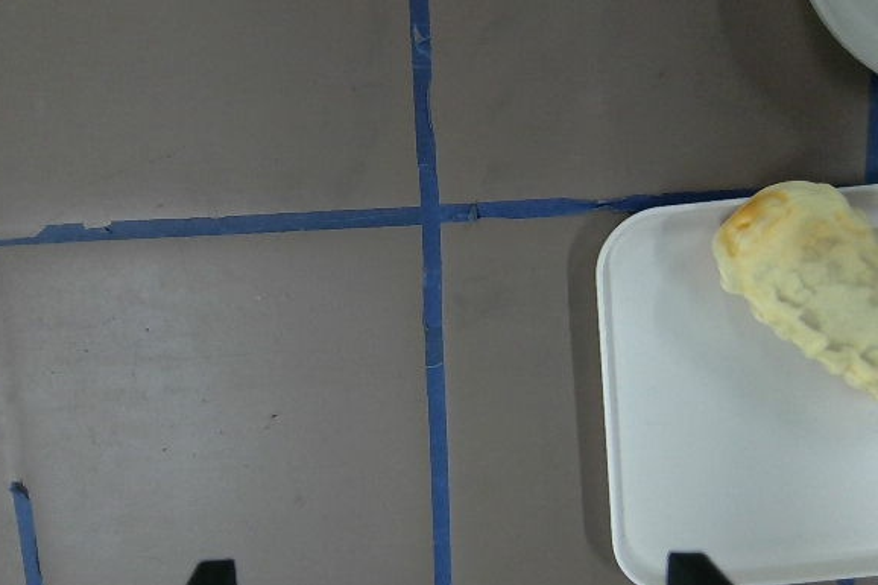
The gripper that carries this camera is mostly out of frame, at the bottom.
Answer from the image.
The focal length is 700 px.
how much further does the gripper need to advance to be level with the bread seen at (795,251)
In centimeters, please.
18.3 cm in the pointing direction.

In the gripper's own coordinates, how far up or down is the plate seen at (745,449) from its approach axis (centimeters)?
In the end effector's frame, the vertical correction needed to align with the plate seen at (745,449) is 3.9 cm down.

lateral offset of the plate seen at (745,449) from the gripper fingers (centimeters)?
That's 18.6 cm right.

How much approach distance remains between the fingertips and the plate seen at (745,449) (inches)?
Still 9.3 in.

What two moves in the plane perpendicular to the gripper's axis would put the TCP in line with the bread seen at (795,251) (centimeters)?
Move the gripper 17.9 cm right and 7.3 cm up.

